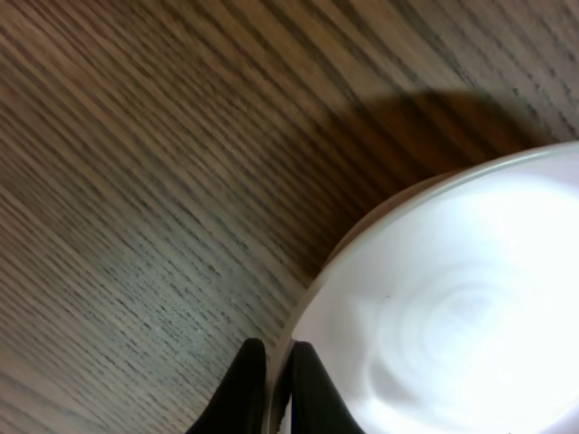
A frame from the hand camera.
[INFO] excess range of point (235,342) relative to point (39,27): 2.3 centimeters
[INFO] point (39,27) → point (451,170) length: 11.7 centimeters
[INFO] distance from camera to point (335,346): 11.3 centimeters
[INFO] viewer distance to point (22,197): 11.7 centimeters
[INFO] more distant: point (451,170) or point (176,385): point (176,385)
